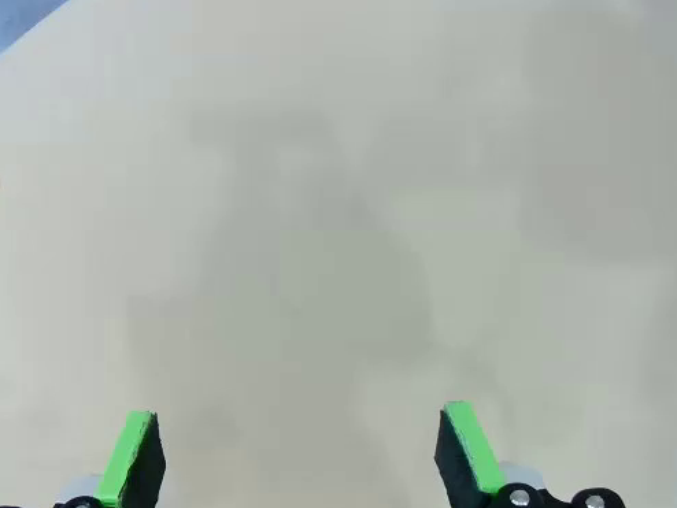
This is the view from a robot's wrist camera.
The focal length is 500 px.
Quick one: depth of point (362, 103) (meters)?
about 0.274 meters
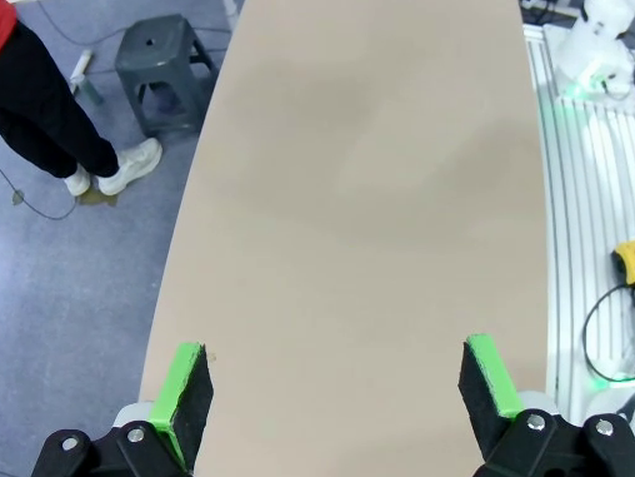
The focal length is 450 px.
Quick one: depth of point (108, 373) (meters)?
about 1.540 meters
